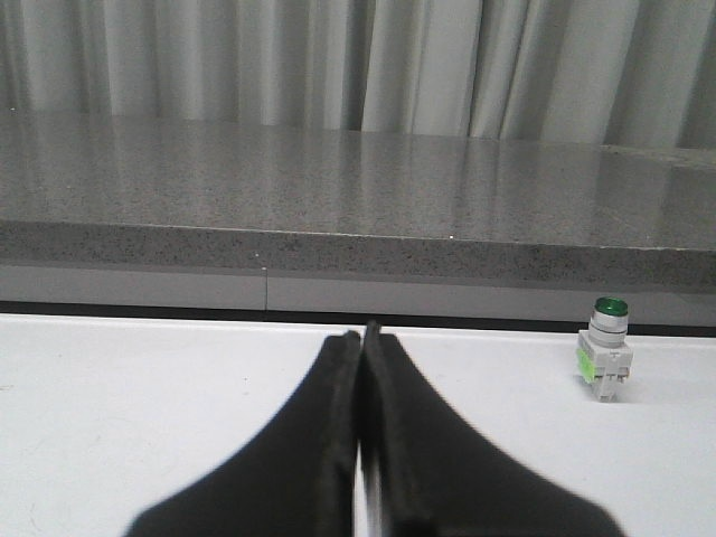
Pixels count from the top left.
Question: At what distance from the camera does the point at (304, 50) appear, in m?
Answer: 1.045

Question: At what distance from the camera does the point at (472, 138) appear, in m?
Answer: 1.037

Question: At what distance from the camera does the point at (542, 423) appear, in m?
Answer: 0.424

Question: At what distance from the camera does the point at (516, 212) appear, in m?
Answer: 0.606

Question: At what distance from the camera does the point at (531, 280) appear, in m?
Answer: 0.534

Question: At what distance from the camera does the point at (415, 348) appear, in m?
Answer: 0.518

